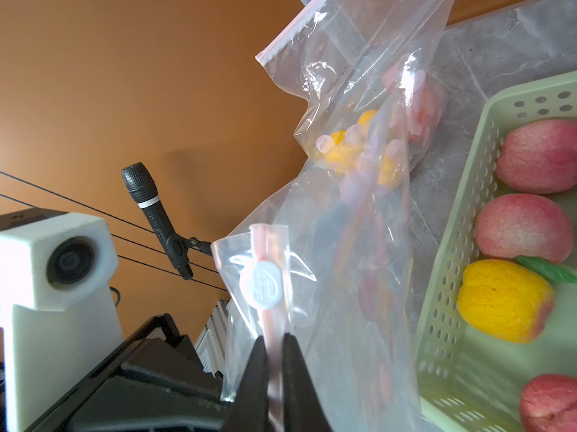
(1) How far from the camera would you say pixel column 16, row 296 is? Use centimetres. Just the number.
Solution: 8.4
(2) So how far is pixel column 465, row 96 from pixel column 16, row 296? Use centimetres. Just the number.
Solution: 50.4
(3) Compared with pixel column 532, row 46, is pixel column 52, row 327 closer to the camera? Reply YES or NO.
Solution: YES
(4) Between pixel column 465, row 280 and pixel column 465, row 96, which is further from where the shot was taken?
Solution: pixel column 465, row 96
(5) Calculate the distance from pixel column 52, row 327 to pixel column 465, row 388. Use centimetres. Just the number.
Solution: 33.2
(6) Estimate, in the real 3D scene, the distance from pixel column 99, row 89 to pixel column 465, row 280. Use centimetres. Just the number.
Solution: 60.7
